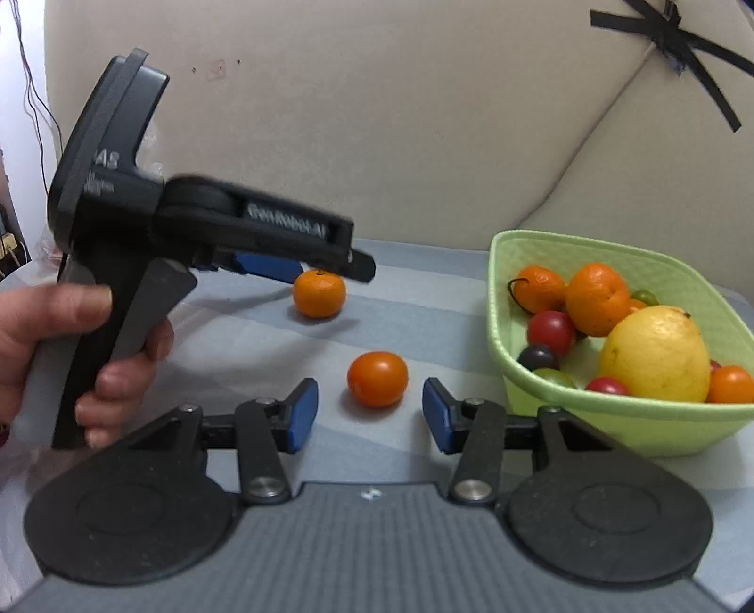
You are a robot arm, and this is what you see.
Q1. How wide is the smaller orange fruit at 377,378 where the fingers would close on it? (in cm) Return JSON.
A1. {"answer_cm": 3.0}

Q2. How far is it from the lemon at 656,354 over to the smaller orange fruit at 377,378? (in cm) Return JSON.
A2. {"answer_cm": 13.0}

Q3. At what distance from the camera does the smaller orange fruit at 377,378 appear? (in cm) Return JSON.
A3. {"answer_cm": 16.2}

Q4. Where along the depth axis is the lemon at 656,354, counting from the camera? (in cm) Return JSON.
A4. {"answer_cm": 11.2}

